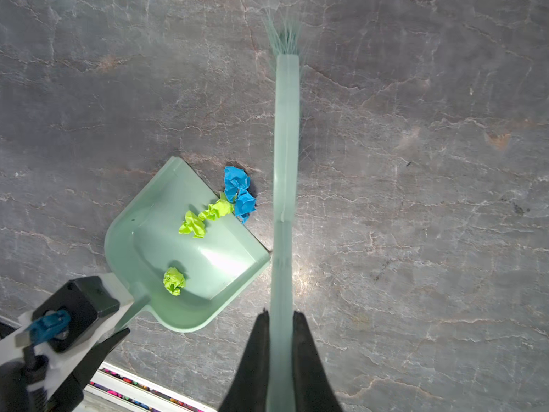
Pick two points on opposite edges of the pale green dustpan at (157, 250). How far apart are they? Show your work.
Real size ≈ 15.2 cm
Endpoints: (121, 213), (218, 313)
Apparent size = √((218 − 121)² + (313 − 213)²) = 139 px
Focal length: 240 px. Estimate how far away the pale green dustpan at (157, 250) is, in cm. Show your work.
Depth = focal length × real size / apparent size = 240 × 15.2 / 139 = 26.2 cm
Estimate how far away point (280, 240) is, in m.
0.102
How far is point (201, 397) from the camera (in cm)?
31.3
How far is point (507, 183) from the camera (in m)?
0.221
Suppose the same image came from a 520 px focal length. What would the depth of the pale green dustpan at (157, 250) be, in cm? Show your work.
Depth = focal length × real size / apparent size = 520 × 15.2 / 139 = 56.9 cm
